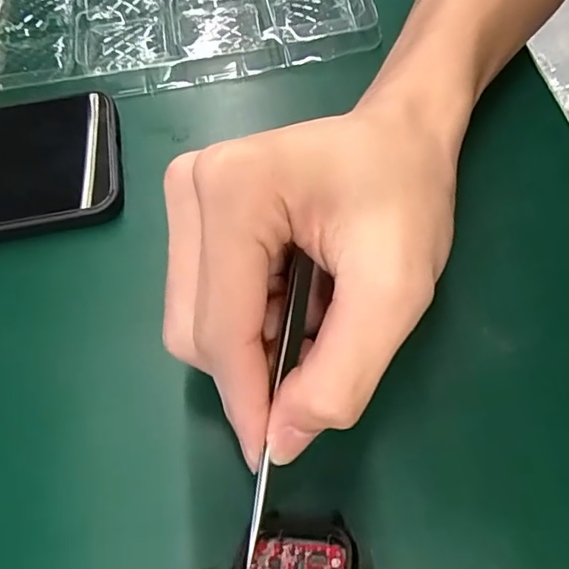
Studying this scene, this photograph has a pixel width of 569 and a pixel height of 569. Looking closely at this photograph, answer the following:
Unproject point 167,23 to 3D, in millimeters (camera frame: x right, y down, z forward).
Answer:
(-68, -151, 288)

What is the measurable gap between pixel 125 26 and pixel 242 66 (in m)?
0.081

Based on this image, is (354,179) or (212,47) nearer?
(354,179)

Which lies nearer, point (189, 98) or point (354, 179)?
point (354, 179)

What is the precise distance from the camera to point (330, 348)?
15.3 cm

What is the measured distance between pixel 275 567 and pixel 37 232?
0.165 m

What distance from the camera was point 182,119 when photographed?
26.5cm

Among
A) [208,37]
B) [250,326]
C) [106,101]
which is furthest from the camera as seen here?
[208,37]

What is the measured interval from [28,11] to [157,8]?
0.080 meters

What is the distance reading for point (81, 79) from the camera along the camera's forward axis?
0.866 ft

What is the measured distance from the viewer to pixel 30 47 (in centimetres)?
28.6

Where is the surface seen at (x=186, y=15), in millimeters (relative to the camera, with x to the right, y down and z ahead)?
(-58, -160, 296)

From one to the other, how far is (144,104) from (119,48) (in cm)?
4.3

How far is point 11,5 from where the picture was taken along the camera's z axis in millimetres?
306

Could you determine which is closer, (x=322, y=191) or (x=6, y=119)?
(x=322, y=191)

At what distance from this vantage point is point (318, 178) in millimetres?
153

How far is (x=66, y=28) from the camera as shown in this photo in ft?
0.963

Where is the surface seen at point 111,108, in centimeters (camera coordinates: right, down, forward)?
(-8.8, -8.9, 25.4)

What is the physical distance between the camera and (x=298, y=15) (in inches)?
11.47

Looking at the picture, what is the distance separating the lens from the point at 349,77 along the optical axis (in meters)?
0.278

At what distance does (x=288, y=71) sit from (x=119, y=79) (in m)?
0.091

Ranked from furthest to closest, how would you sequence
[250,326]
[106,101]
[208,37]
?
[208,37] → [106,101] → [250,326]

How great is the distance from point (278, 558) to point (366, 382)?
0.212 feet
